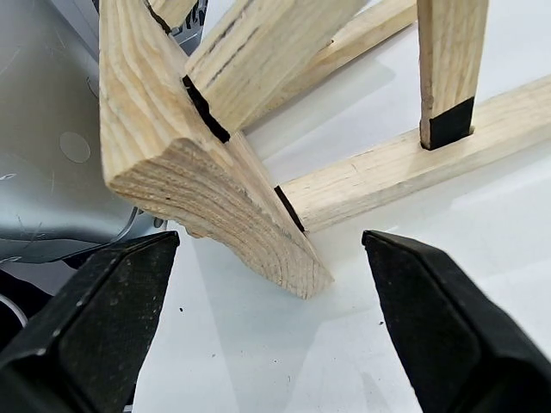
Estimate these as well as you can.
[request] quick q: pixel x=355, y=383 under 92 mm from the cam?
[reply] No
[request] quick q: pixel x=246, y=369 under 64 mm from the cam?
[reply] No
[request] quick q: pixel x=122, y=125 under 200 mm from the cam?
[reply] Yes
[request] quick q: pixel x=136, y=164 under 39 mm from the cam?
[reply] No
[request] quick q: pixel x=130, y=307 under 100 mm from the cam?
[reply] Yes
